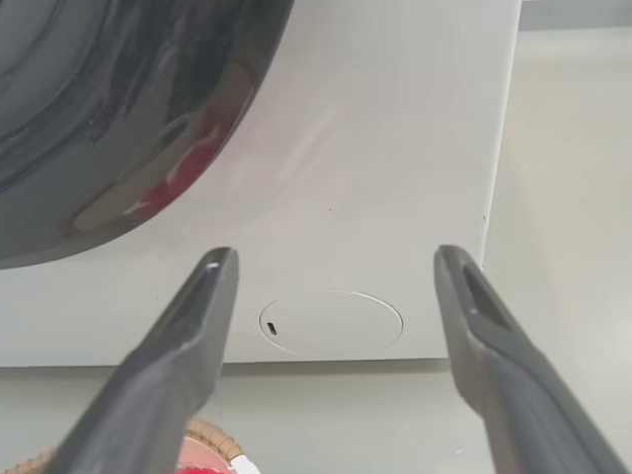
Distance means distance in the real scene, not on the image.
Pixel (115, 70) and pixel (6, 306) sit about 282 millimetres from each other.
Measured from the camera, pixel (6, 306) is 421 millimetres away.
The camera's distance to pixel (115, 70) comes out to 233 millimetres.
